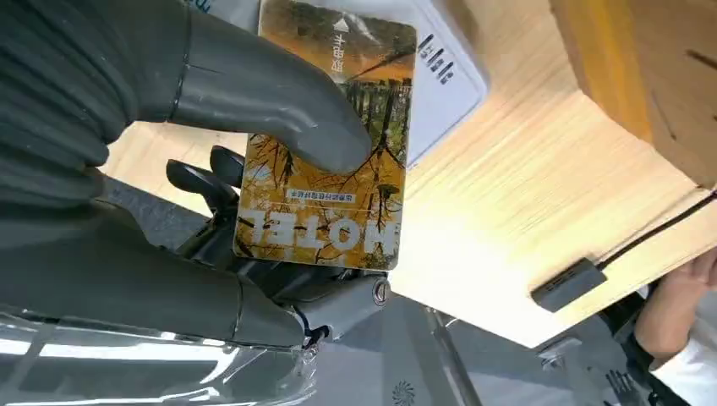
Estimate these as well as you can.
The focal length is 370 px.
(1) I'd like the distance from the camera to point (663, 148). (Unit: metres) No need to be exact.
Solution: 0.19 metres
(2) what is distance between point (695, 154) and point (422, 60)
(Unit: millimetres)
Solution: 129 millimetres
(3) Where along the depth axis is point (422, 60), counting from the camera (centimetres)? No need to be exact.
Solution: 16 centimetres
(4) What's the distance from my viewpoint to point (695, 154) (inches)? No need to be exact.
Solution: 6 inches
